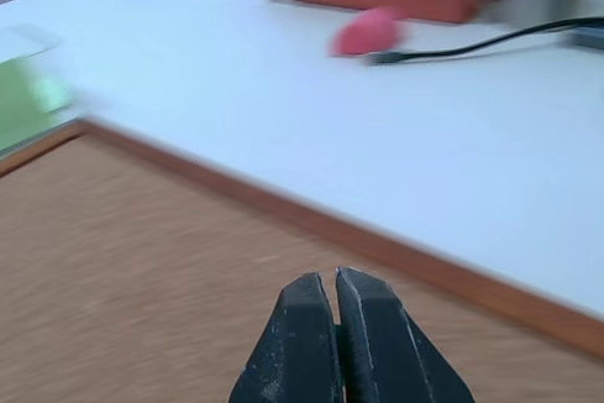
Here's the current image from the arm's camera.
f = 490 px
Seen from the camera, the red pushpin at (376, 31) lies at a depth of 38.0 centimeters.
